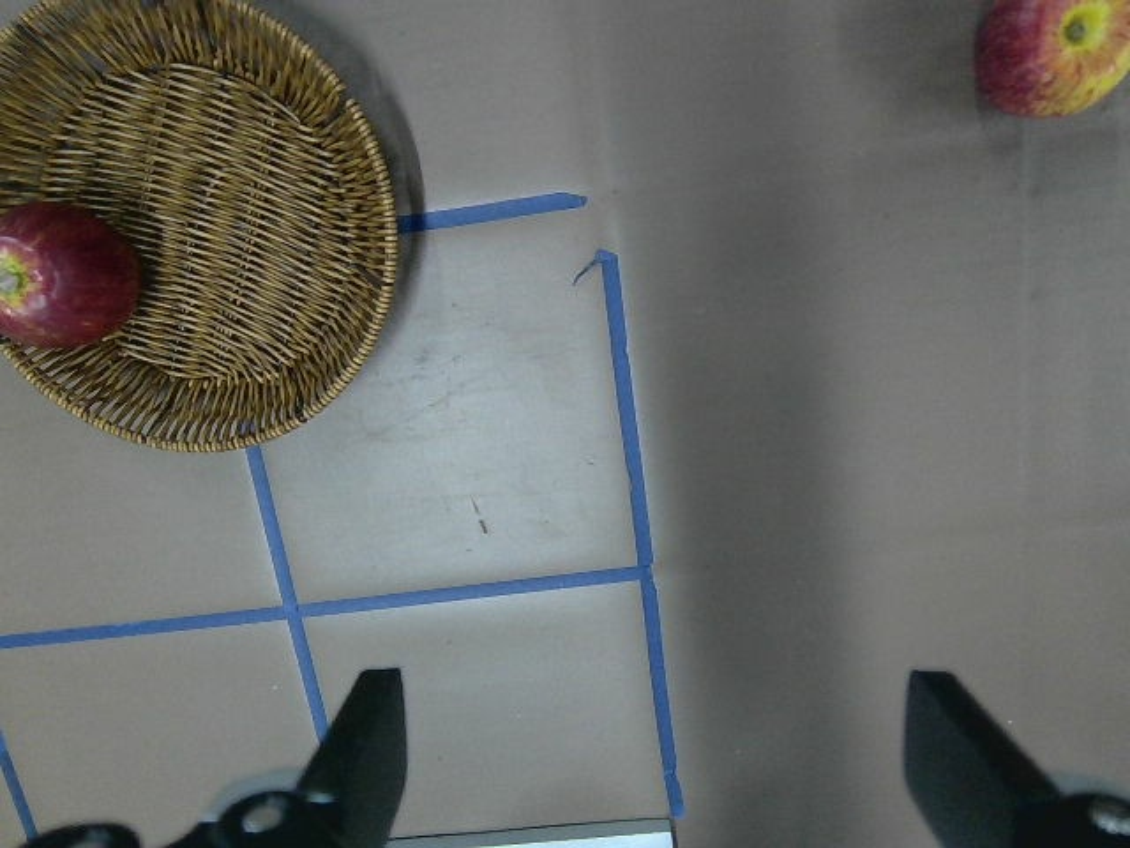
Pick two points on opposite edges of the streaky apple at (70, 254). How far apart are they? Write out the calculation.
True size ≈ 7.5 cm
Edges: (70, 205), (70, 347)
Apparent size = 347 - 205 = 142 px
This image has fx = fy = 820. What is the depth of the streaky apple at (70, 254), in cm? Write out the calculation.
Distance = focal length * true size / apparent size = 820 * 7.5 / 142 = 43.3 cm
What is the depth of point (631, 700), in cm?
55.0
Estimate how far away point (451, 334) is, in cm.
49.1
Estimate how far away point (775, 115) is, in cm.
45.5
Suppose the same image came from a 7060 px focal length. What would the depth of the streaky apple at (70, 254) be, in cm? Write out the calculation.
Distance = focal length * true size / apparent size = 7060 * 7.5 / 142 = 372.9 cm
